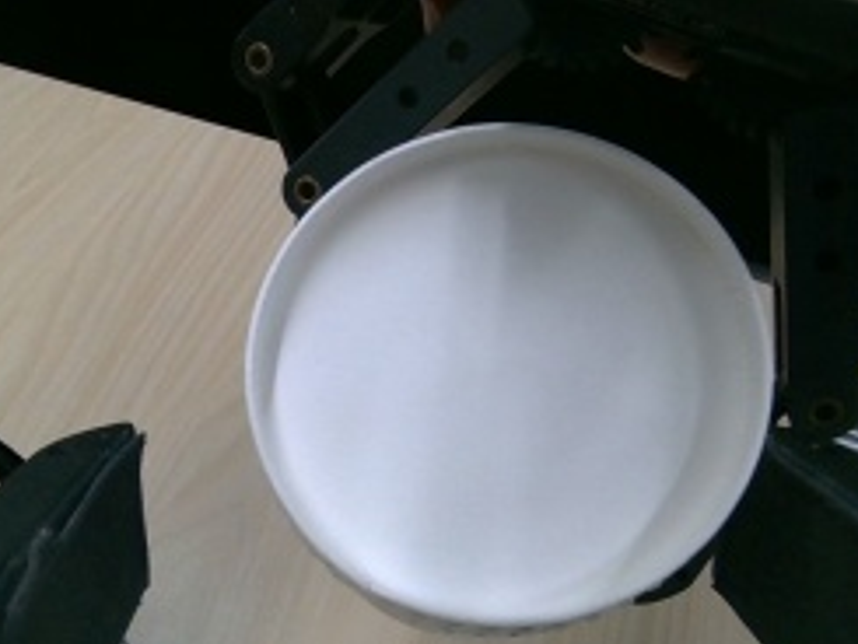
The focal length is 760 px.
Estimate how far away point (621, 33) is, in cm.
10.8
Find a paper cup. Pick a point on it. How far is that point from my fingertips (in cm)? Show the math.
Where the fingertips would meet: pixel (423, 467), depth ≈ 11.4 cm
Paper cup: pixel (509, 369), depth ≈ 9.2 cm
Ahead = object depth − fingertip depth = 9.2 − 11.4 = -2.2 cm
Right of the fingertips ≈ 0.9 cm
Down from the fingertips ≈ -1.3 cm
Distance = √(ahead² + right² + down²) = √((-2.2)² + 0.9² + (-1.3)²) = 2.7 cm
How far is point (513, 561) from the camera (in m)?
0.09
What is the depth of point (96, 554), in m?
0.08
